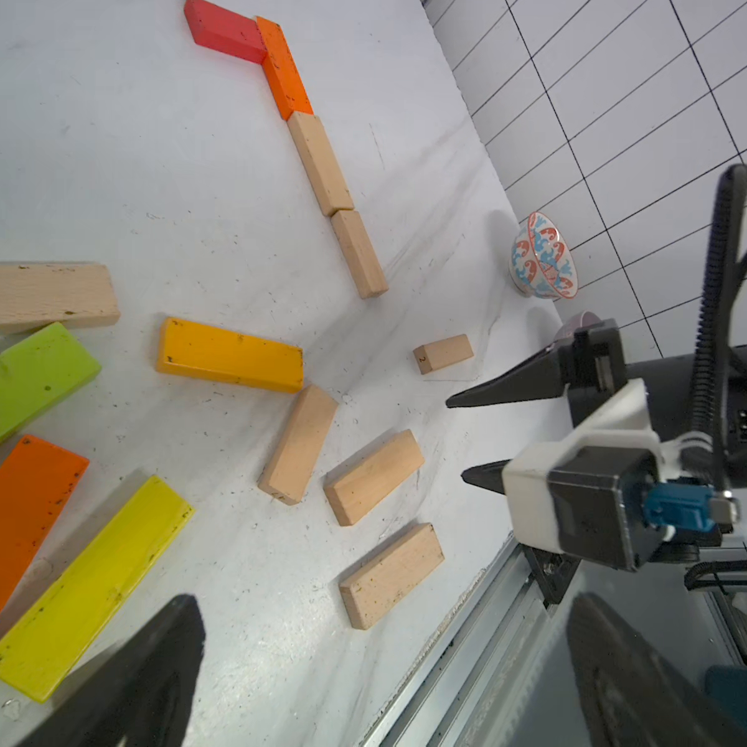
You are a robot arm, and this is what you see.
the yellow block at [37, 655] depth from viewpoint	17.1 centimeters.
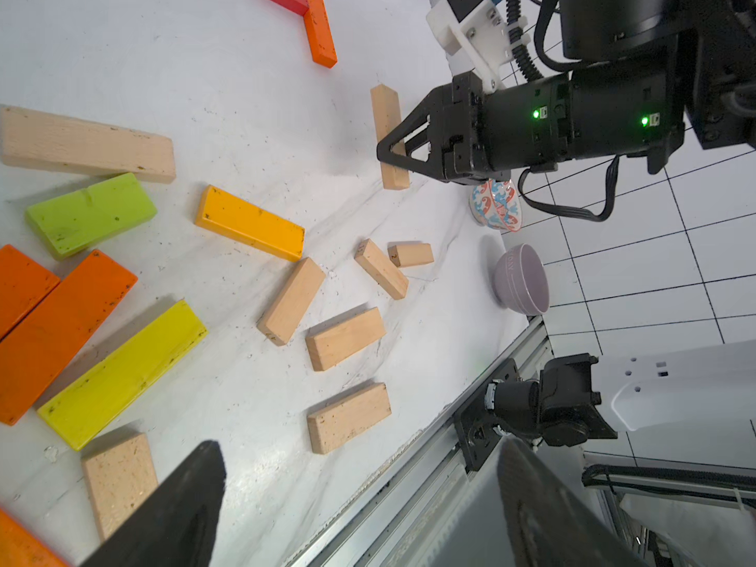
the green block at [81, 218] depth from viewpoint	20.7 centimeters.
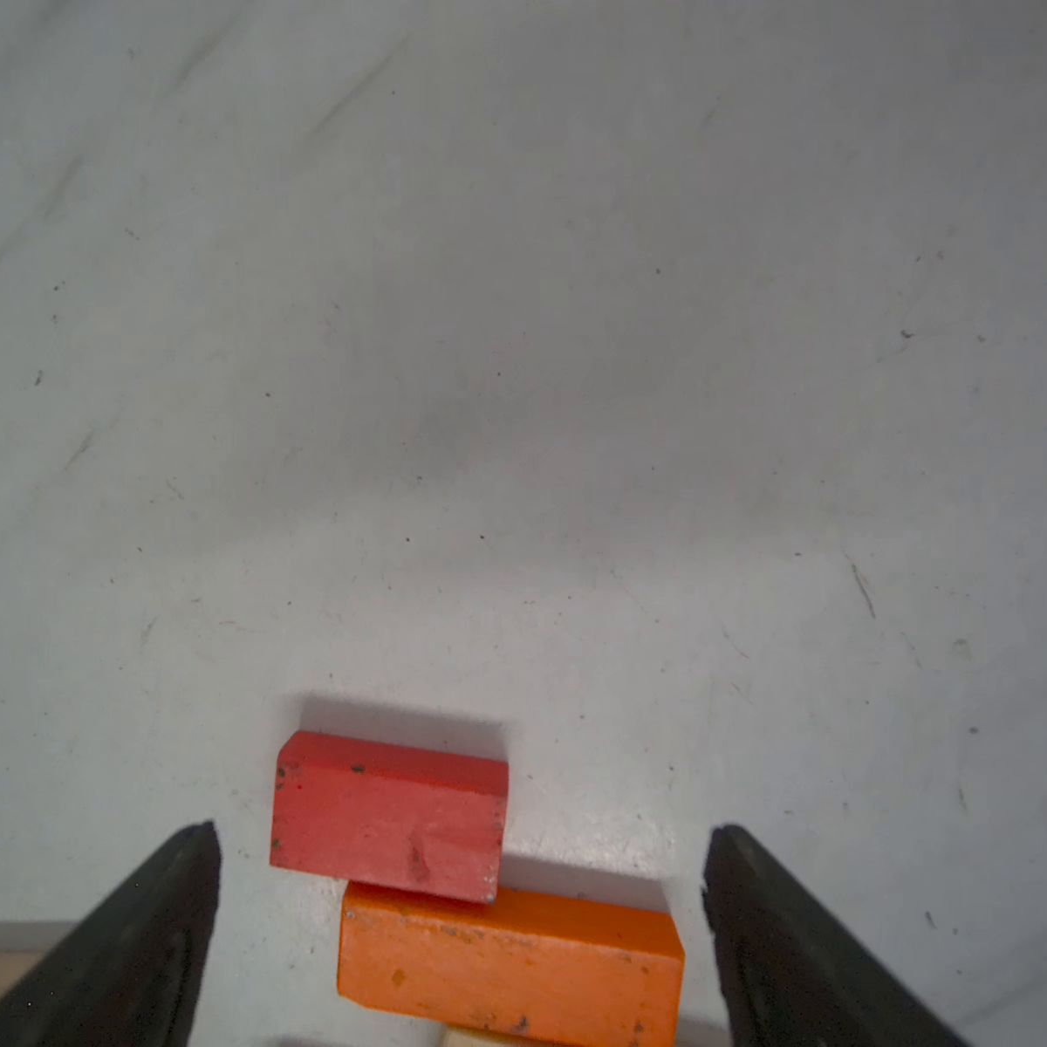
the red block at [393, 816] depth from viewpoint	15.2 centimeters.
